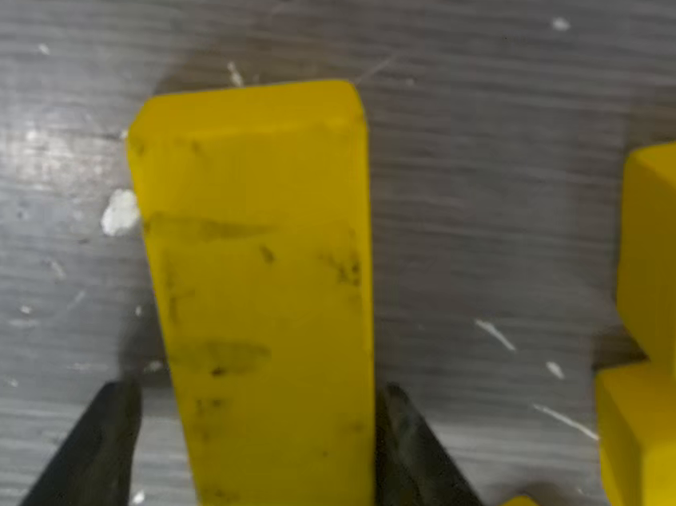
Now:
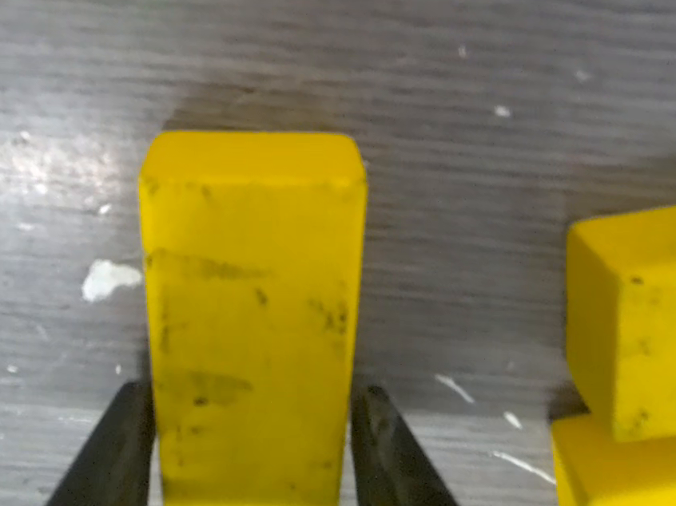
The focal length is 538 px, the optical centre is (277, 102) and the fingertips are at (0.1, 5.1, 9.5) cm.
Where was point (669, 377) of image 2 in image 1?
out of view
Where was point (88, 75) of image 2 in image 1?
out of view
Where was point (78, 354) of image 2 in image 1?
[96, 294]
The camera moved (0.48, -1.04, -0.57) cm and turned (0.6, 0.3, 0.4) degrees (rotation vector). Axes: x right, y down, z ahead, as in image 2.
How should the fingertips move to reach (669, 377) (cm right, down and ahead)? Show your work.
Same point in image 1: out of view, so can't triangulate
Depth ~ 7.6 cm
Right of the camera ~ 5.6 cm
Down from the camera ~ 3.7 cm
From the fingertips = (right, down, depth) - fingertips = (5.6, 3.7, 7.6) - (0.1, 5.1, 9.5) = (5.5, -1.4, -1.9) cm
Would closing now pinch that exact spot? no
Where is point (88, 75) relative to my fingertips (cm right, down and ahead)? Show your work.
Same point in image 1: out of view, so can't triangulate
Depth ~ 7.6 cm
Right of the camera = (x - centre x) * depth / focal length = (88 - 277) * 7.6 / 538 = -2.7 cm
Down from the camera = (y - centre y) * depth / focal length = (75 - 102) * 7.6 / 538 = -0.4 cm
From the fingertips = (right, down, depth) - fingertips = (-2.7, -0.4, 7.6) - (0.1, 5.1, 9.5) = (-2.8, -5.5, -1.9) cm
Would closing now pinch that exact spot? no
